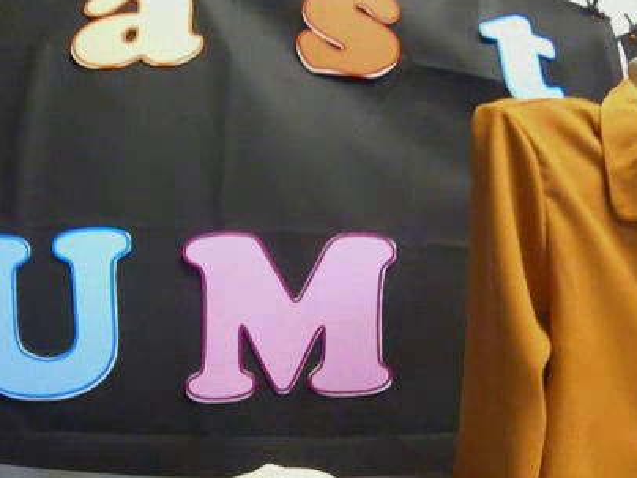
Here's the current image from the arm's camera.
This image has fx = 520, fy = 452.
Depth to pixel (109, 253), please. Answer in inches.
31.3
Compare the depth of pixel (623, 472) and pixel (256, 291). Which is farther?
pixel (256, 291)
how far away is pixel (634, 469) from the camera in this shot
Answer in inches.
13.0
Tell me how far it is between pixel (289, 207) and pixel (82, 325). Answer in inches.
16.3
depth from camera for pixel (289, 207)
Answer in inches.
34.6
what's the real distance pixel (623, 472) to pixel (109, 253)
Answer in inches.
30.7
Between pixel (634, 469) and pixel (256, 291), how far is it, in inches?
25.3
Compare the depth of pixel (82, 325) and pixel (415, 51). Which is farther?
pixel (415, 51)
